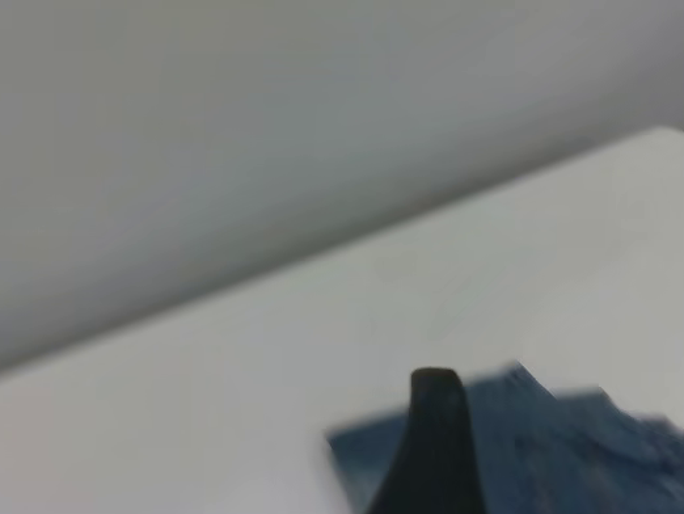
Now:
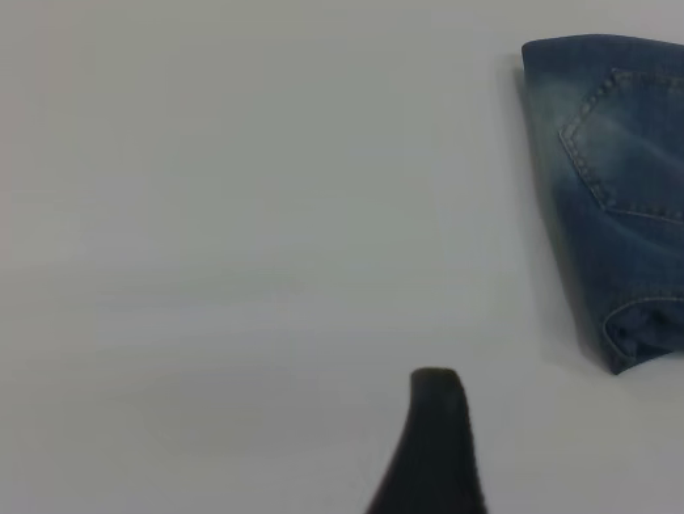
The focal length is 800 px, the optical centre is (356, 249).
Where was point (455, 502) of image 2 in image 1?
on the gripper
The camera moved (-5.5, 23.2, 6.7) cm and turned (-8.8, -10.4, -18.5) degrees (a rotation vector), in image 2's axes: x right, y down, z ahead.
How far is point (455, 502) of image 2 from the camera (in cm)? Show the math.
In image 1: it moves with the camera, so can't triangulate
Depth ≈ 8.8 cm
